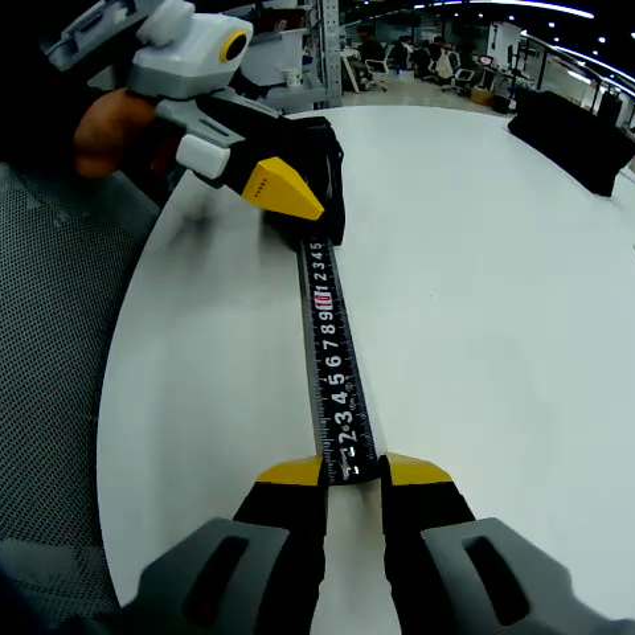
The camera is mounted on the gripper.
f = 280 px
1. Please work out how wide the black tape measure is. Answer in centimeters. Answer in a sentence.
I'd estimate 2.4 centimeters.
2. What depth does the camera see the black tape measure at, in centimeters? Answer in a sentence.
Its depth is about 12.5 centimeters.
